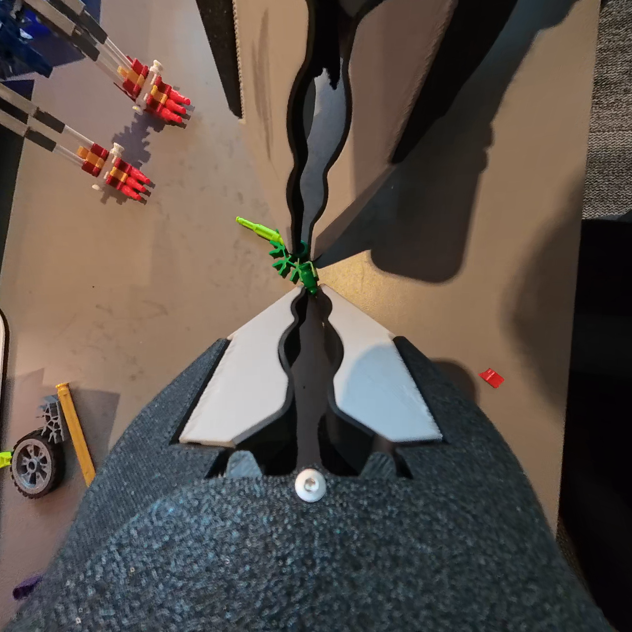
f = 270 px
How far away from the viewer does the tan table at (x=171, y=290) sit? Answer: 7.0 in
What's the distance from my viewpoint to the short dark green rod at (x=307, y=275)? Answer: 5.7 in
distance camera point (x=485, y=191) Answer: 5.4 in
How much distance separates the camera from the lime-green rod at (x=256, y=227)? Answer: 6.4 in
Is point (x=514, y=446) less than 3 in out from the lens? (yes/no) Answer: no
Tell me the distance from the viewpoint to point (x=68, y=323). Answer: 7.8 in
